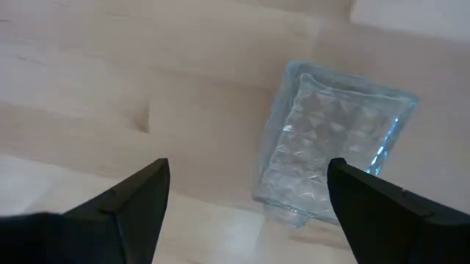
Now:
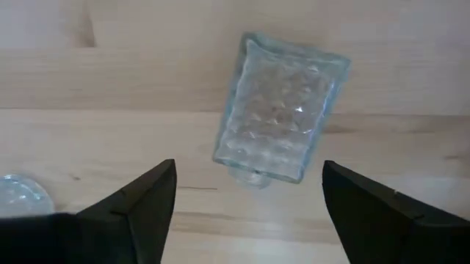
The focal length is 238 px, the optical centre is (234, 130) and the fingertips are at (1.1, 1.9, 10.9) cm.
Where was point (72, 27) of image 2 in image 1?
[129, 111]
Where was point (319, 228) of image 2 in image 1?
out of view
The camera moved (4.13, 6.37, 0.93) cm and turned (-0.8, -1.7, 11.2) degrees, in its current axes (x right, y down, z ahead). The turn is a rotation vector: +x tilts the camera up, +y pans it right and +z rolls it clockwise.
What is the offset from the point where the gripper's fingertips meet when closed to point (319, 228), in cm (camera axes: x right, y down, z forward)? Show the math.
Match in image 1: out of view, so can't triangulate
Estimated depth ≈ 20.4 cm
Right of the camera ≈ 7.4 cm
Down from the camera ≈ 8.5 cm
Offset = (right, down, depth) − fingertips = (7.4, 8.5, 20.4) − (1.1, 1.9, 10.9) = (6.3, 6.6, 9.5) cm
Between the fingers? no
